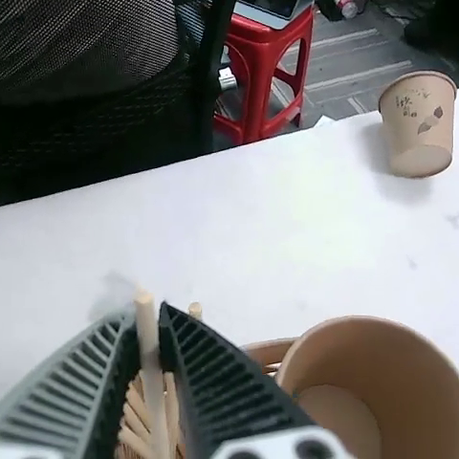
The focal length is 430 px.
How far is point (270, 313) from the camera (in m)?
0.364
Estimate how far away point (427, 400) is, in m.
0.183
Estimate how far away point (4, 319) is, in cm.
38.5
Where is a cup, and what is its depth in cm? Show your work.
Location: (417, 102)
Edges: (412, 177), (419, 72)
Size in pixels = sqrt((419 - 412)**2 + (177 - 72)**2) = 105 px
Physical size ~ 10.1 cm
Depth = focal length * physical size / size in pixels = 430 * 10.1 / 105 = 41.4 cm
